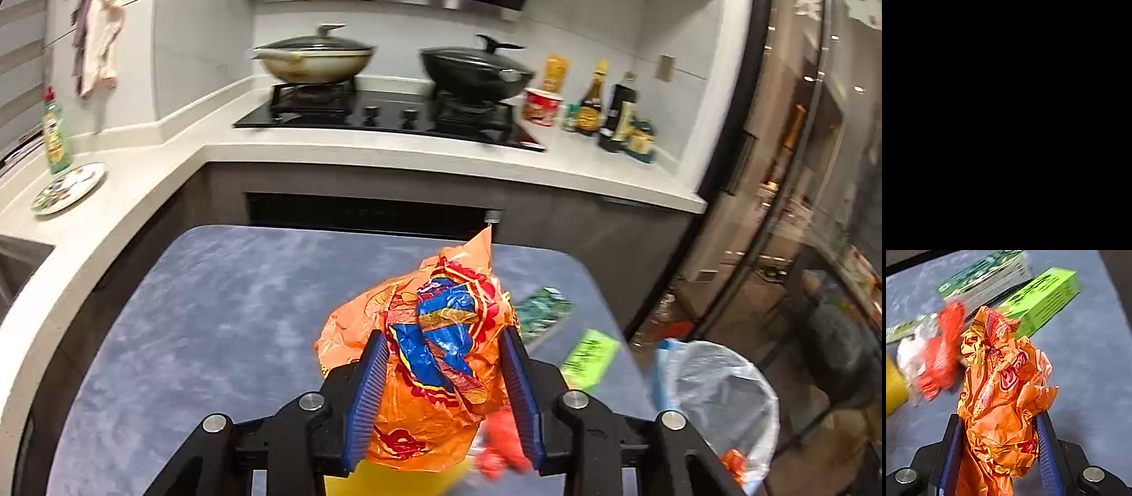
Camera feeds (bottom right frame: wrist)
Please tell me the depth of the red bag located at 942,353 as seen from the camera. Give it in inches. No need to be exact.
11
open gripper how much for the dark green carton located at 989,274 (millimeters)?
53
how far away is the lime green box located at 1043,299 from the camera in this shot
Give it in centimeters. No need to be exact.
30
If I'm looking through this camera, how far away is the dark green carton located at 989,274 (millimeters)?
338
